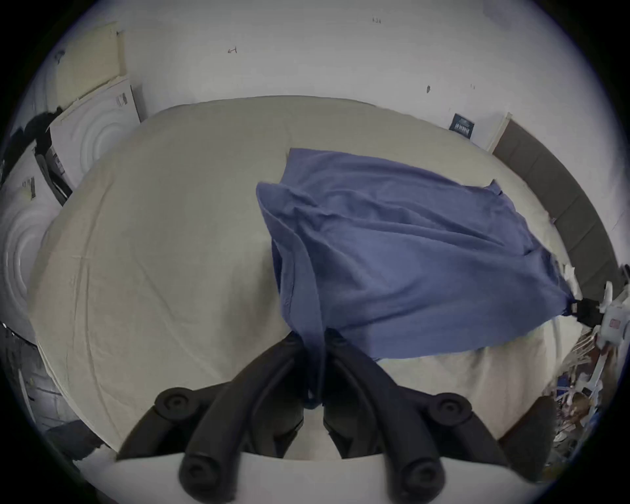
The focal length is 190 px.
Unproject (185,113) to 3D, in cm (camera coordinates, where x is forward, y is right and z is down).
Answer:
(48.8, -52.7, -56.5)

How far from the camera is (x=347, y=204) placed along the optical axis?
0.748 feet

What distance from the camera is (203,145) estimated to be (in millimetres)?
304

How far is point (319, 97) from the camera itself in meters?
0.675

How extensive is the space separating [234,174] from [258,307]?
0.671ft

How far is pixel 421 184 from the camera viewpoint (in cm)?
28.0

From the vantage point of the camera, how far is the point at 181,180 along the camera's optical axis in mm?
239

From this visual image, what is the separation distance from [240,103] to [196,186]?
22.89 inches

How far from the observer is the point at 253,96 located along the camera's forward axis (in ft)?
2.192

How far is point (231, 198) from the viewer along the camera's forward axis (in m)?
0.222

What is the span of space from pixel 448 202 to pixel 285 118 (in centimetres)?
44.0

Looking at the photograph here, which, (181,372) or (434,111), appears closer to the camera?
(181,372)

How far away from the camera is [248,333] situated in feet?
0.476

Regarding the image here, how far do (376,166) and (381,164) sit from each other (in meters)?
0.010

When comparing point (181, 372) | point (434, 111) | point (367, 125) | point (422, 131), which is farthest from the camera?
point (434, 111)

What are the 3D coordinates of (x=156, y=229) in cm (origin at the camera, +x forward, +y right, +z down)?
(18.7, -21.1, -3.1)

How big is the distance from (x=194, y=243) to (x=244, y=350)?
0.422 ft

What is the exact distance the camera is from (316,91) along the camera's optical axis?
67.3 centimetres

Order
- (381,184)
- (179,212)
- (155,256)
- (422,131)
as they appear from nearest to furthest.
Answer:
(155,256), (179,212), (381,184), (422,131)

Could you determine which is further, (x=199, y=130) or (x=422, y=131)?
(x=422, y=131)

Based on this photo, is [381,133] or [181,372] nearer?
[181,372]

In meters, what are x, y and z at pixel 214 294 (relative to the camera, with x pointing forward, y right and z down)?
(0.158, -0.096, 0.040)
